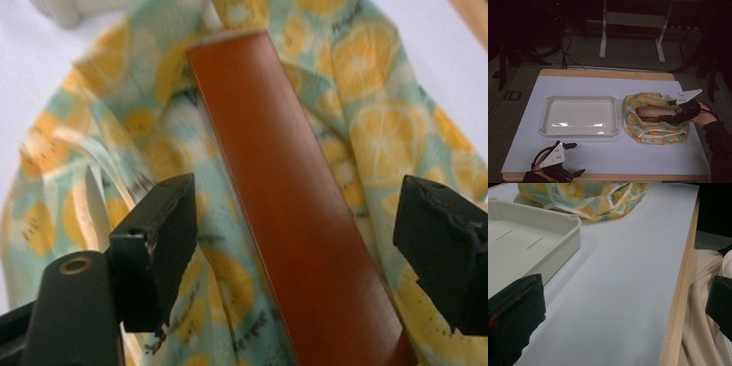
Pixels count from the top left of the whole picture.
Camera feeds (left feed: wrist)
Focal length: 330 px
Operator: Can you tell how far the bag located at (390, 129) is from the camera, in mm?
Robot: Maybe 173 mm.
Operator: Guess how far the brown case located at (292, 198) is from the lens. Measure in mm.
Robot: Its depth is about 157 mm.
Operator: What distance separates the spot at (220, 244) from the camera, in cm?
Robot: Roughly 20.0 cm.
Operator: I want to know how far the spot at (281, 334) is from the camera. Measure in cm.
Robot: Roughly 18.7 cm from the viewpoint.
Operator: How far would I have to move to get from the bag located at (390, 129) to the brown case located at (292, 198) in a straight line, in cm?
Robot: That's roughly 6.8 cm.
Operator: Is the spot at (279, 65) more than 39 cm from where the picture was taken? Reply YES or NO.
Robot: NO
